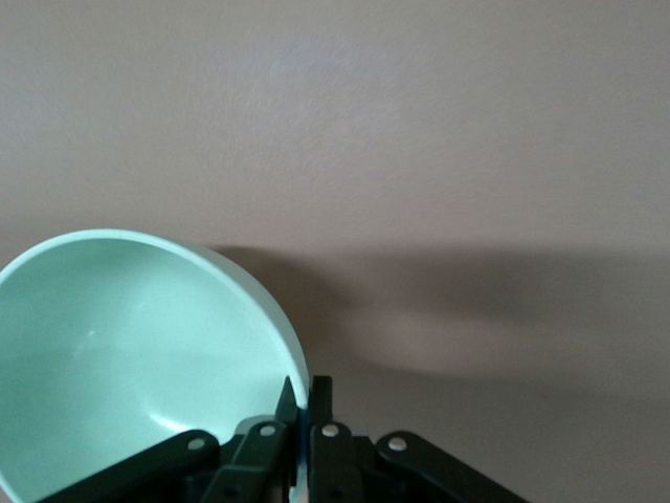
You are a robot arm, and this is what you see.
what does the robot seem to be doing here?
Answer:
gripping a bowl by its rim
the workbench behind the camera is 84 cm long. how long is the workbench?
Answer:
84 cm
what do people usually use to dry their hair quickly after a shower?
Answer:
a hair dryer
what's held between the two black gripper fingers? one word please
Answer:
bowl
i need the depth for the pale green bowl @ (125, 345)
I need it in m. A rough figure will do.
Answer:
0.18 m.
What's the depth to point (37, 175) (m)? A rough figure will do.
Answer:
0.21 m.
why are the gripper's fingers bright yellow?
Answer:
they aren't yellow, the gripper's fingers are black.
